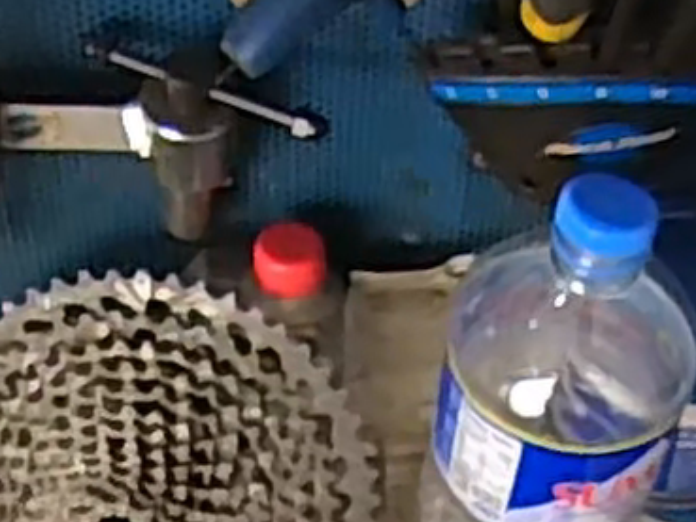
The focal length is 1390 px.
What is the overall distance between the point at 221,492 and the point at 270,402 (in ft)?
0.140

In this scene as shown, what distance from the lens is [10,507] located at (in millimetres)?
608

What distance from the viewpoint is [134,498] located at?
1.860ft

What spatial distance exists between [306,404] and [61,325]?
109mm

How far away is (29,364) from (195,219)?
9.6 centimetres

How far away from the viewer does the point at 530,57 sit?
0.492 meters

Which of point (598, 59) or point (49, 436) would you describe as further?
point (49, 436)

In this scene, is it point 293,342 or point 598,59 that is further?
point 293,342

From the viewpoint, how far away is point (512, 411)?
466 mm

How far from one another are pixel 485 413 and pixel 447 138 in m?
0.155

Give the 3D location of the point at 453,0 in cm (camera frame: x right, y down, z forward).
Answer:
(4.0, -9.8, 51.9)

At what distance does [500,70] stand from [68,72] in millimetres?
166

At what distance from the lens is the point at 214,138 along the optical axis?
53.1cm

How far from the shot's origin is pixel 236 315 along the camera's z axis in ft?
1.890

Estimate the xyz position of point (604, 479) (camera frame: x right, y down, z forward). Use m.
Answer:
(0.088, 0.075, 0.475)

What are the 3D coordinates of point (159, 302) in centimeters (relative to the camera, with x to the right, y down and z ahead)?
(-7.8, 1.7, 57.8)

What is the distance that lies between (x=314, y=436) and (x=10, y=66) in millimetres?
195

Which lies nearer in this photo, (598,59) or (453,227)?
(598,59)

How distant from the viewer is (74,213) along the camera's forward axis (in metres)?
0.600

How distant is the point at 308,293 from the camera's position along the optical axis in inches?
23.00

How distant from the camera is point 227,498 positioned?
582 mm
